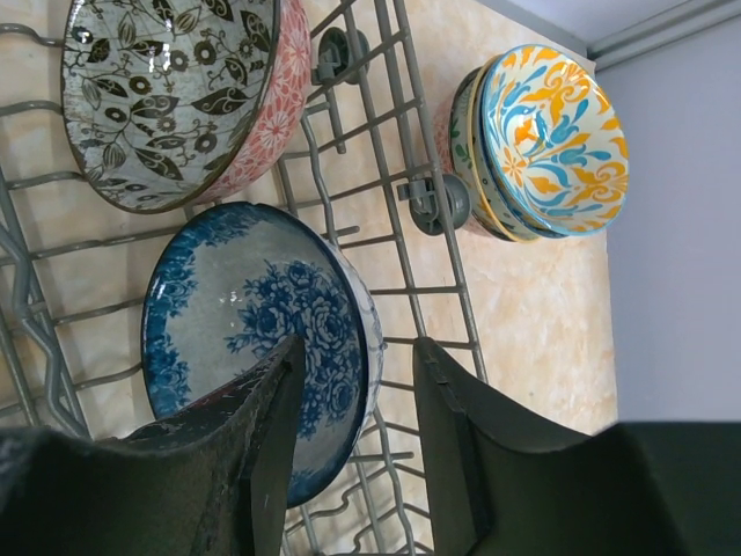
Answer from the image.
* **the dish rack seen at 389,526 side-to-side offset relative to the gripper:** Right: 1.6 centimeters
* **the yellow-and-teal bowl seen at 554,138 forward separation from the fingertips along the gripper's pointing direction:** 20.3 centimeters
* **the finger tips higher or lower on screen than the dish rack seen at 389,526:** Higher
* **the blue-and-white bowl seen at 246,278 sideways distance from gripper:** Left: 5.5 centimeters
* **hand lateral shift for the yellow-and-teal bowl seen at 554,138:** Right: 13.5 centimeters
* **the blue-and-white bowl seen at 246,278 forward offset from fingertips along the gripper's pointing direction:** 6.0 centimeters
